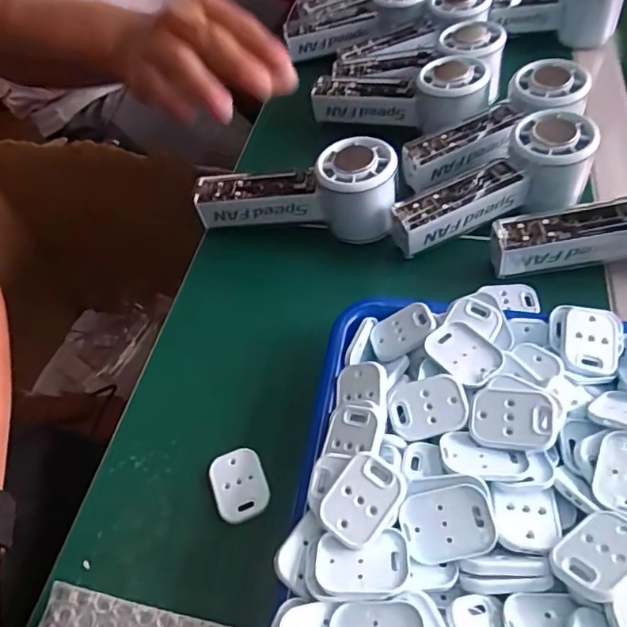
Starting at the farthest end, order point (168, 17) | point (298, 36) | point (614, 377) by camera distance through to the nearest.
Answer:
point (298, 36), point (168, 17), point (614, 377)

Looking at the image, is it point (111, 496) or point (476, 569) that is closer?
point (476, 569)

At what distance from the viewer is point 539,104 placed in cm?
40.5

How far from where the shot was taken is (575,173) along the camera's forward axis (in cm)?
38.7

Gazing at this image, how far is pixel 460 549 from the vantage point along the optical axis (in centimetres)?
24.0

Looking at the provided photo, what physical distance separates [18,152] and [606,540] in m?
0.888

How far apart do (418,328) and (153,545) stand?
19.1cm

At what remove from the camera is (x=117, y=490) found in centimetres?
31.9

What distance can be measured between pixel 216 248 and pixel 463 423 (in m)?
0.249

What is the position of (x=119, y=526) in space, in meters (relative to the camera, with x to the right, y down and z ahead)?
(-0.109, 0.120, 0.309)

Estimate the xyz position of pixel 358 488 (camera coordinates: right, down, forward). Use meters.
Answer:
(0.020, 0.079, 0.249)

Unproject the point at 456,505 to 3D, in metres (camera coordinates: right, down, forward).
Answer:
(0.064, 0.086, 0.245)

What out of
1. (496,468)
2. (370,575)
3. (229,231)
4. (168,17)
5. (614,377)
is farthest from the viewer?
(229,231)

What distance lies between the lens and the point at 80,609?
270mm

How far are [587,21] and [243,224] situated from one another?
0.404m

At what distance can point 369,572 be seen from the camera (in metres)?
0.235

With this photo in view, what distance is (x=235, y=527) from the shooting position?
30.1 centimetres

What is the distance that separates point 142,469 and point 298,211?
0.212 metres

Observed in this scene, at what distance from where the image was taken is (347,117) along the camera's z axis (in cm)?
50.0

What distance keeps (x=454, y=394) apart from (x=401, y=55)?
360 mm

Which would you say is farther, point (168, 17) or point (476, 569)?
point (168, 17)

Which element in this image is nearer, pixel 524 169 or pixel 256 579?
pixel 256 579

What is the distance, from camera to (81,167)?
0.808 m
